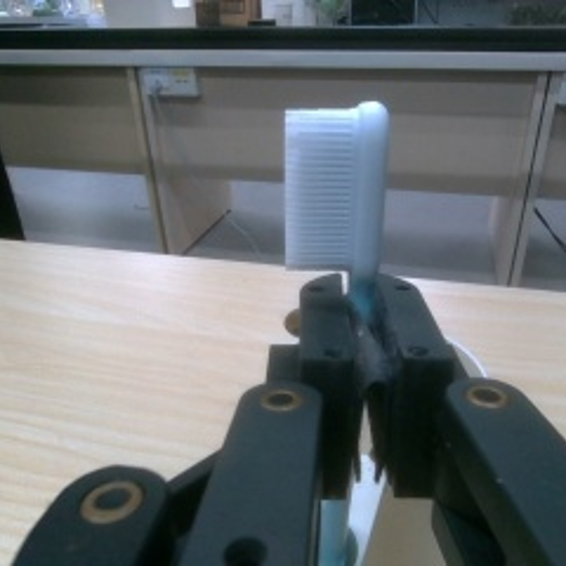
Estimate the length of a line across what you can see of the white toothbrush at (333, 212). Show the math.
Real size ≈ 1.7 cm
Opposite edges: (286, 212), (380, 212)
Size in the image = 380 - 286 = 94 px
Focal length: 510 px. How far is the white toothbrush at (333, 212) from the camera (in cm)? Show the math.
Distance = focal length · real size / size in the image = 510 · 1.7 / 94 = 9.2 cm
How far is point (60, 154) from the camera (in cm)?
173.1
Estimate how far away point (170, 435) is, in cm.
28.7
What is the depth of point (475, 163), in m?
1.47
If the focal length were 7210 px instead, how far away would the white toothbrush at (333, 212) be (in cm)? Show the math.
Distance = focal length · real size / size in the image = 7210 · 1.7 / 94 = 130.4 cm
